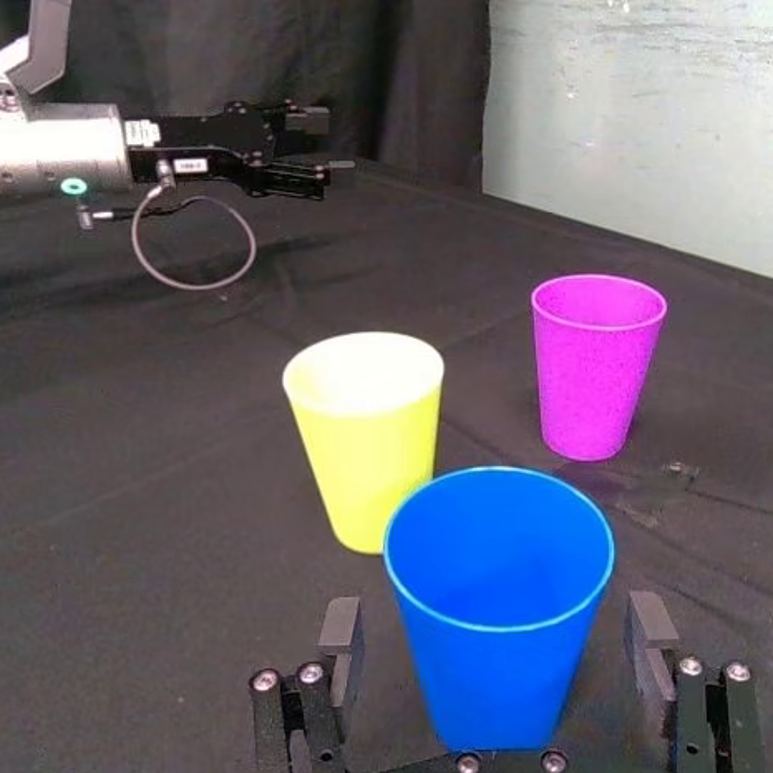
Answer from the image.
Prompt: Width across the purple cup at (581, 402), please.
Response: 5.3 cm

